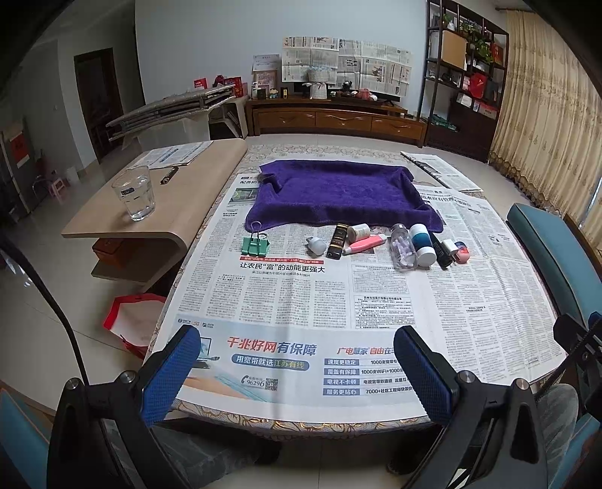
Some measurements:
If I'm looking through this camera, how far away is the spot at pixel (307, 318)? In centimetres, please. Number only.
29.7

If I'm looking through this camera, how far away is the spot at pixel (438, 175)? In centimetres, please. Number only.
59.3

If I'm looking through this camera, how far away is the spot at pixel (350, 385)? In centimetres, please. Number only.
23.4

